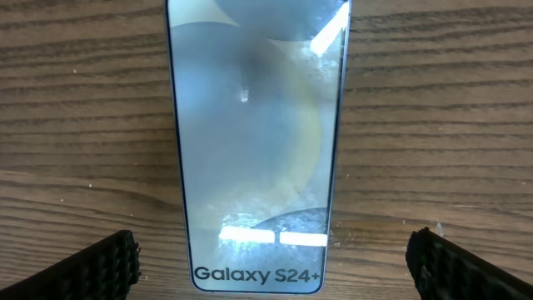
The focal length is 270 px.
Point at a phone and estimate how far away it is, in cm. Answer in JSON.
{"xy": [258, 49], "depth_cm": 11.3}
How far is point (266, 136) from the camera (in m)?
0.124
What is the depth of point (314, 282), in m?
0.150
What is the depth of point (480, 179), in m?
0.140
